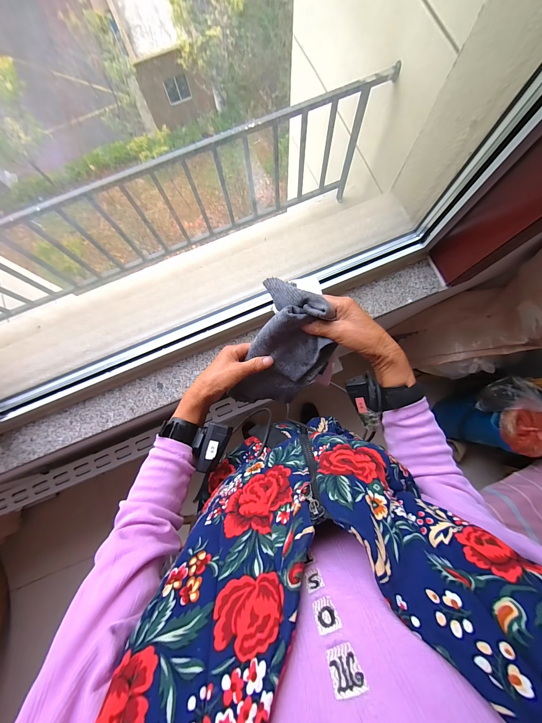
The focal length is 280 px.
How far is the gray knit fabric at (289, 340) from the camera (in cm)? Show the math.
Edge pixels: (290, 282), (252, 403)
True size ≈ 19.3 cm
Apparent size = √((290 − 252)² + (403 − 282)²) = 127 px
Depth = focal length × true size / apparent size = 280 × 19.3 / 127 = 42.6 cm
